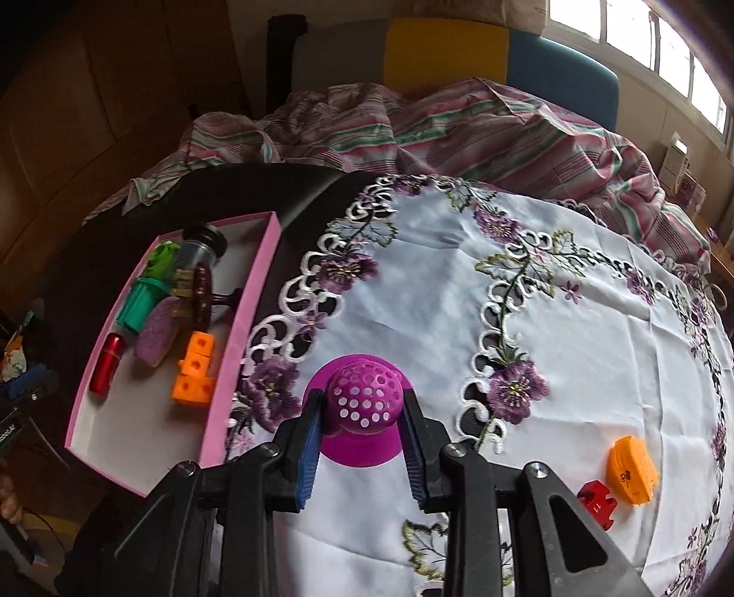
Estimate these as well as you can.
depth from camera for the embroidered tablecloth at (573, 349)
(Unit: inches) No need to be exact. 8 inches.
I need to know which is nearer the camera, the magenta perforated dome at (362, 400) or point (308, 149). The magenta perforated dome at (362, 400).
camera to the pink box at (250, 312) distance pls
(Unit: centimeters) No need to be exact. 23 centimeters.
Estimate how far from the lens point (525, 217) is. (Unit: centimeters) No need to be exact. 32 centimeters.
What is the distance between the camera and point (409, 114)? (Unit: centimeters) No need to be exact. 53 centimeters.
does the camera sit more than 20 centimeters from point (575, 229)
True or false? True.
